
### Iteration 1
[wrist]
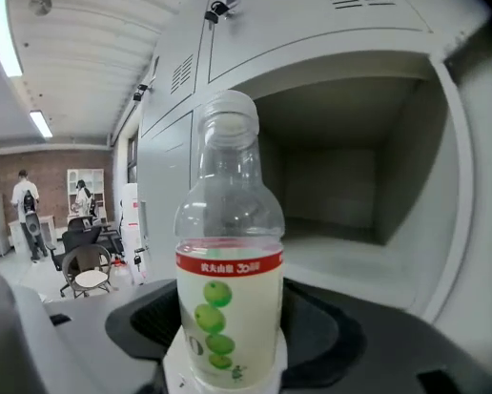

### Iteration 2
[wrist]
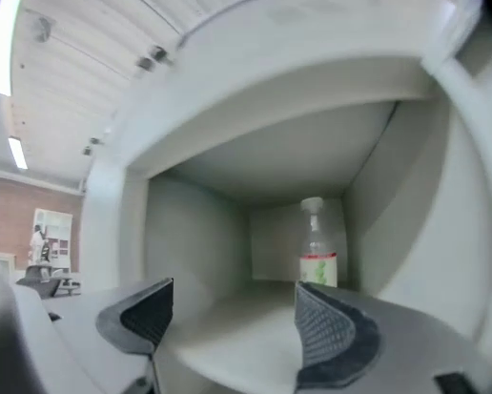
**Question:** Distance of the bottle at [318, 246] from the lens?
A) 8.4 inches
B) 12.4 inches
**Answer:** A)

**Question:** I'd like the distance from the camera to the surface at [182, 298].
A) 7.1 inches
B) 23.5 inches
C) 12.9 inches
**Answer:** A)

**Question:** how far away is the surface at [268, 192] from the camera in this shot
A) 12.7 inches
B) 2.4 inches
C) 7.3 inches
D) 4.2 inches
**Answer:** A)

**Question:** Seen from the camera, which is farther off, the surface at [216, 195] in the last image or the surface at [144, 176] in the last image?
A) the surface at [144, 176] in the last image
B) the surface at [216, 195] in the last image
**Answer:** B)

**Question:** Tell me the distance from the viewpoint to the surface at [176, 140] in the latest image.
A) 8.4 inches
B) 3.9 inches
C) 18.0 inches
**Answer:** B)

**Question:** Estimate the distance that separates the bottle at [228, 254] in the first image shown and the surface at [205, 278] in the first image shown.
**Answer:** 0.6 inches

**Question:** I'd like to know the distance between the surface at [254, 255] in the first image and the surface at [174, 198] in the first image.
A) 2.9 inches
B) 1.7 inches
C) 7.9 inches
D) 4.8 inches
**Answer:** C)

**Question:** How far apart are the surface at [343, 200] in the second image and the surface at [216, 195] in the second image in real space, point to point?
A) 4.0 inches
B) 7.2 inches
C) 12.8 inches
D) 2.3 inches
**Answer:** C)

